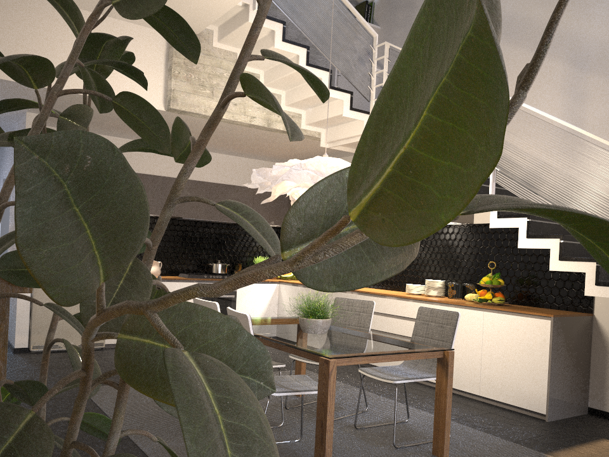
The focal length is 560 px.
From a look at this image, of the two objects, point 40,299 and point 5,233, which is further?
point 5,233

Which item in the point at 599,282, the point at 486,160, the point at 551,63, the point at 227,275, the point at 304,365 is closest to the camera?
the point at 486,160

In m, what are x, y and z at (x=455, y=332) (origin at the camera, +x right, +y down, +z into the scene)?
(1.08, 0.74, 3.99)

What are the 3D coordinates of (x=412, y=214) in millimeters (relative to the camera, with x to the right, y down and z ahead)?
(72, -9, 373)

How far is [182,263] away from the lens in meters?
8.08

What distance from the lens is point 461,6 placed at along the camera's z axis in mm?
286

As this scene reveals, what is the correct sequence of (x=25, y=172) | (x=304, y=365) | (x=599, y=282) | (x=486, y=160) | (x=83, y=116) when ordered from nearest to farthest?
(x=486, y=160), (x=25, y=172), (x=83, y=116), (x=599, y=282), (x=304, y=365)

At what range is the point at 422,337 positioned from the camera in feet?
14.0

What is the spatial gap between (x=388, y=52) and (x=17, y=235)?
6.13m

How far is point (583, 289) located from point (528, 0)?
9.71 ft

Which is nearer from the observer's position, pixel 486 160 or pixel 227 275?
pixel 486 160

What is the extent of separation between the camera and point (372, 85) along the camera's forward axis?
625 centimetres

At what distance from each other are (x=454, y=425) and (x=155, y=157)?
547cm

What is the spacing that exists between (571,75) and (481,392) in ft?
10.1

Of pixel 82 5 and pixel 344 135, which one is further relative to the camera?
pixel 344 135

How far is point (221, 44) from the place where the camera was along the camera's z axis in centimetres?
620

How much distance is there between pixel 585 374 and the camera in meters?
4.84

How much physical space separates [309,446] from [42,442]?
3355 millimetres

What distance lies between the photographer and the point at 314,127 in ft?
22.5

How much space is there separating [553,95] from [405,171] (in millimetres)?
5723

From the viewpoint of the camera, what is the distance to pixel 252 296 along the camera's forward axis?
8.02 meters

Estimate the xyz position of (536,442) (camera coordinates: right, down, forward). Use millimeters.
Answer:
(1681, 1551, 3975)

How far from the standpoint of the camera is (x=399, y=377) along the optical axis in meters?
3.80
